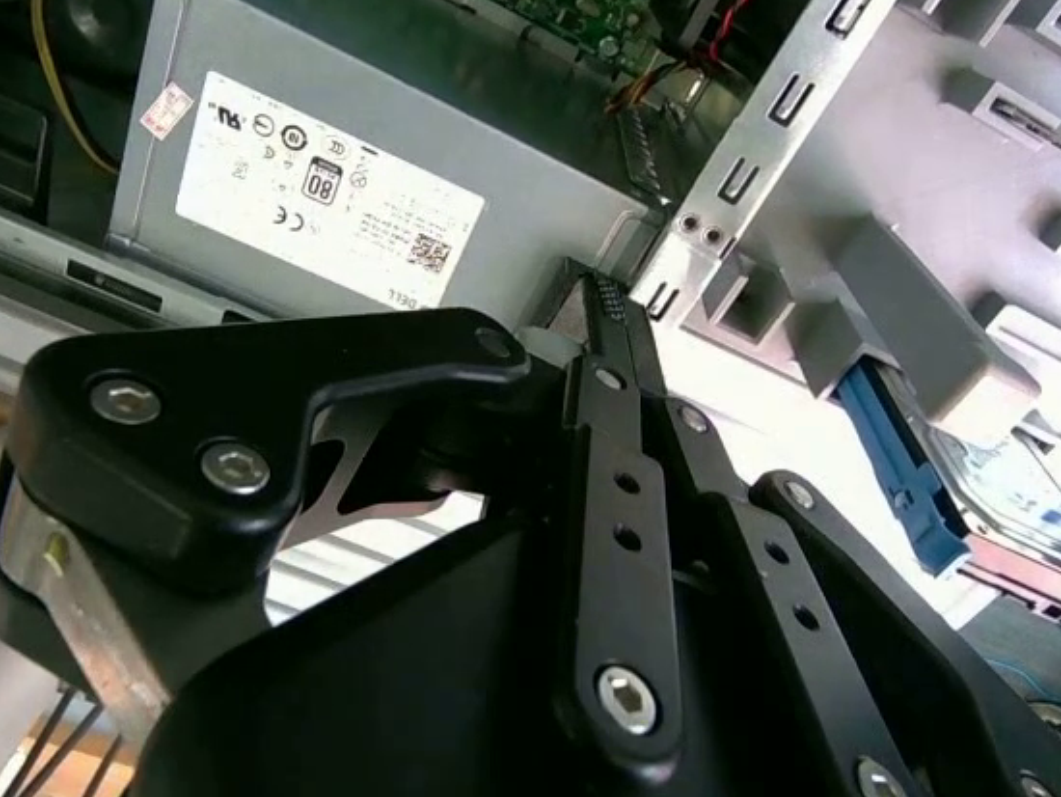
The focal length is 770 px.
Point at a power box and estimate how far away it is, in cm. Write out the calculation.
Position in the image: (357, 166)
Edges: (137, 96), (654, 201)
Span in pixels = √((654 - 137)² + (201 - 96)²) = 528 px
Actual span ≈ 13.8 cm
Depth = focal length · actual span / span in pixels = 770 · 13.8 / 528 = 20.1 cm
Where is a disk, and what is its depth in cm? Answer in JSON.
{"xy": [1021, 498], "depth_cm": 30.7}
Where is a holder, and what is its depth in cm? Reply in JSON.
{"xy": [1009, 166], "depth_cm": 34.4}
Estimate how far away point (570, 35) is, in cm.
31.4
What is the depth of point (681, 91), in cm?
29.7
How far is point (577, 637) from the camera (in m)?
0.067
